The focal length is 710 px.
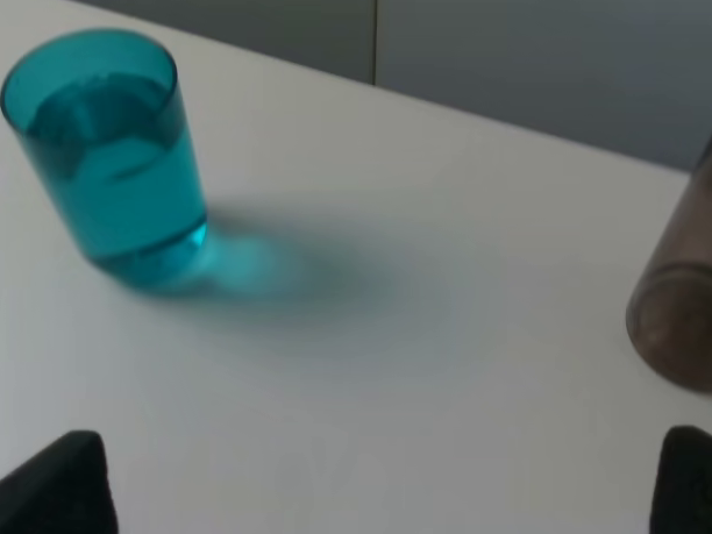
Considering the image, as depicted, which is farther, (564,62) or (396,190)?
(564,62)

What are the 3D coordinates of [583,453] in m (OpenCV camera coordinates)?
(0.098, 0.080, 0.308)

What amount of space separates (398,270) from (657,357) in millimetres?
128

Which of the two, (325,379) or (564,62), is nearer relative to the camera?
(325,379)

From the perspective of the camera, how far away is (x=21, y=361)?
32.5 centimetres

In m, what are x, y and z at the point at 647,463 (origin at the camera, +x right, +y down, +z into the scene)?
(0.126, 0.085, 0.308)

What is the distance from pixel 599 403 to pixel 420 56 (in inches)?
13.62

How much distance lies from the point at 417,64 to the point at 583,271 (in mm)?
281

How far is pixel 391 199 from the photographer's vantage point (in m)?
0.391

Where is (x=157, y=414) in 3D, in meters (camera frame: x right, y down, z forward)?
(-0.086, 0.064, 0.310)

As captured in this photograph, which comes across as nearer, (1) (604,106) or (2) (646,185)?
(2) (646,185)

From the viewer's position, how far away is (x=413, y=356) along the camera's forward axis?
332mm

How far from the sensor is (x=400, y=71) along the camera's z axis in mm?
592

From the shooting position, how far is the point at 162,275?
354 millimetres

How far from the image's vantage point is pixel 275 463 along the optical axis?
0.977ft

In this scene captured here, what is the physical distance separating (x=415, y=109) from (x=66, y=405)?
0.257m

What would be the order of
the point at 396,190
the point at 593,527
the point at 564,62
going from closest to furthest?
the point at 593,527 → the point at 396,190 → the point at 564,62

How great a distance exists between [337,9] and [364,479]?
40.2 cm

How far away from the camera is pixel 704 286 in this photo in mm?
282

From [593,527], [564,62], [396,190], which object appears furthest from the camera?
[564,62]

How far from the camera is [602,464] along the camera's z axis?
0.303 meters

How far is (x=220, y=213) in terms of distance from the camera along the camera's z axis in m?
0.382
